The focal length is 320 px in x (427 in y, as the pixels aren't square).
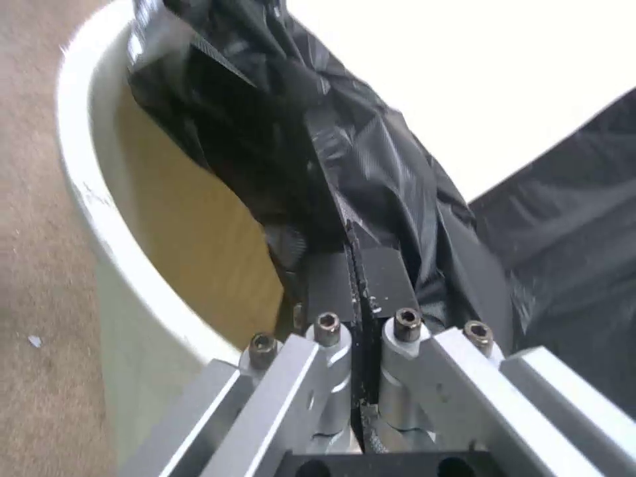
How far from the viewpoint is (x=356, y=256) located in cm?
11.9

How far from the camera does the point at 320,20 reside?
604 mm
